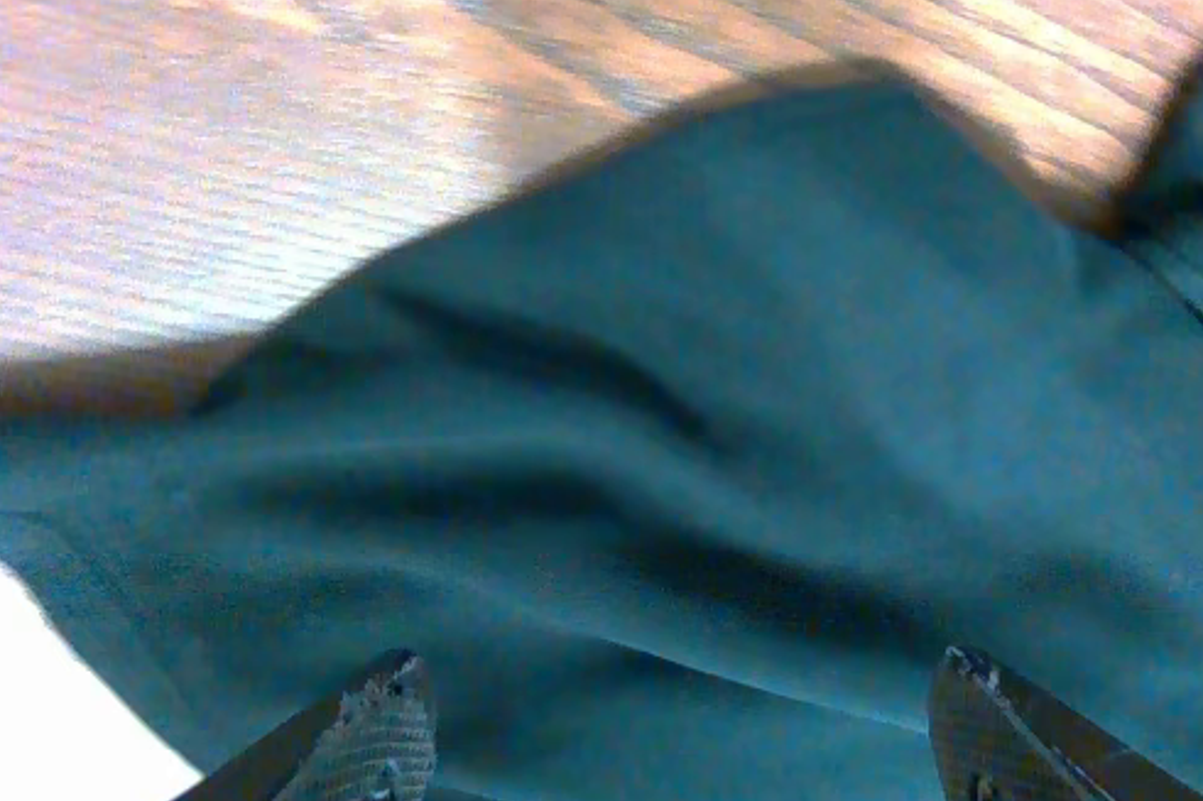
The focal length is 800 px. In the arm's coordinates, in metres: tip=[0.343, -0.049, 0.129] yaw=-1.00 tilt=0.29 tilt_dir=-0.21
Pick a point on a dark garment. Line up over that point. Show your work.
Dark garment: pixel (758, 422)
Where the gripper would land: (583, 417)
Offset right in the picture ≈ 0.053 m
Offset up in the picture ≈ -0.007 m
Picture right, in the arm's axes = (cos(yaw), sin(yaw)) = (cos(-1.00), sin(-1.00)) = (0.540, -0.841)
Picture up, in the arm's axes = (-sin(yaw), cos(yaw)) = (0.841, 0.540)
Move = offset right · picture right + offset up · picture up = 0.053 · (0.540, -0.841) + (-0.007) · (0.841, 0.540) = (0.023, -0.048) m
Goal = tip + move = (0.343, -0.049) + (0.023, -0.048) = (0.366, -0.097) m
Distance to move = √(0.023² + (-0.048)²) = 0.053 m
Lined up before moving (within 0.02 m)? 0.053 ≥ 0.02, so no
